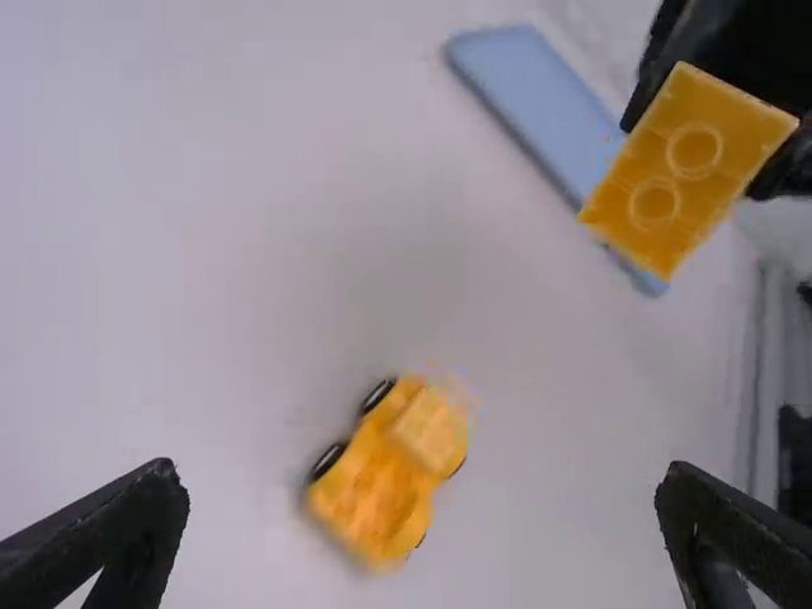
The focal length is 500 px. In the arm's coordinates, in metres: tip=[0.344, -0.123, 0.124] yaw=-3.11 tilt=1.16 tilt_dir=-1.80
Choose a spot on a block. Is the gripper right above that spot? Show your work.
Block: pixel (684, 157)
Going straight down, the gripper lands at: (228, 587)
Error right in the picture ≈ 0.046 m
Error up in the picture ≈ 0.073 m
Picture right, in the arm's axes = (cos(yaw), sin(yaw)) = (cos(-3.11), sin(-3.11)) = (-1.000, -0.032)
Picture up, in the arm's axes = (-sin(yaw), cos(yaw)) = (0.032, -1.000)
Move = error right × picture right + error up × picture up = 0.046 × (-1.000, -0.032) + 0.073 × (0.032, -1.000) = (-0.044, -0.074) m
Target = tip + move = (0.344, -0.123) + (-0.044, -0.074) = (0.300, -0.197) m
Distance to move = √((-0.044)² + (-0.074)²) = 0.086 m
Lined up (within 0.02 m)? 0.086 ≥ 0.02, so no
